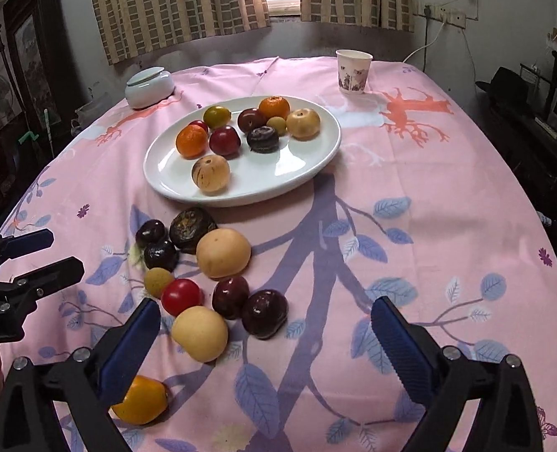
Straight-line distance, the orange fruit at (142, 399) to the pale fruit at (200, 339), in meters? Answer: 0.060 m
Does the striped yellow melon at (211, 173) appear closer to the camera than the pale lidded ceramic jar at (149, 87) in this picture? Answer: yep
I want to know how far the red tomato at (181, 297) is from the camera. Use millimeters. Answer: 176 mm
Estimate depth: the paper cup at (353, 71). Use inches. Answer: 15.9 in
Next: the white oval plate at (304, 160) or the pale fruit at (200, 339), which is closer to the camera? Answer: the pale fruit
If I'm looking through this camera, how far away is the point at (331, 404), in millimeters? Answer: 134 mm
